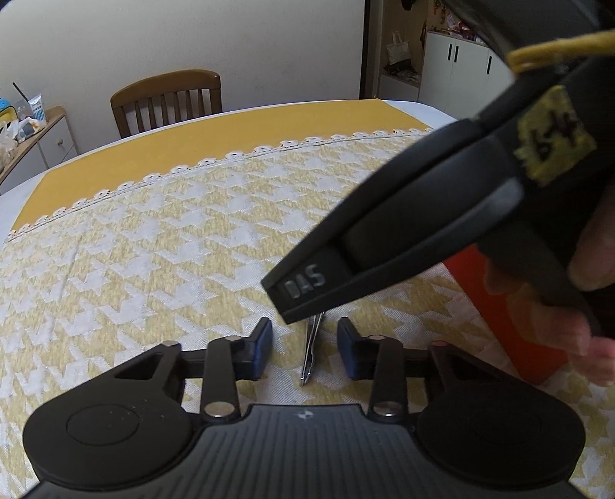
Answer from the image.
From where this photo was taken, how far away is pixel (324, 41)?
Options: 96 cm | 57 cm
96 cm
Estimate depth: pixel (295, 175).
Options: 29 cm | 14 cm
29 cm
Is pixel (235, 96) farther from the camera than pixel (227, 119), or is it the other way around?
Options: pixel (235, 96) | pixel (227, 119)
pixel (235, 96)
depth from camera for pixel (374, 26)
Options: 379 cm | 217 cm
217 cm
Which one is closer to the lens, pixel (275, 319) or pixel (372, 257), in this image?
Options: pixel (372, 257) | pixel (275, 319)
pixel (372, 257)
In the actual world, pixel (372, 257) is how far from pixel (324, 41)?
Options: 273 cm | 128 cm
128 cm
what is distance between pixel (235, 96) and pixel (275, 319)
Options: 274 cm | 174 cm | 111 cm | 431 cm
111 cm
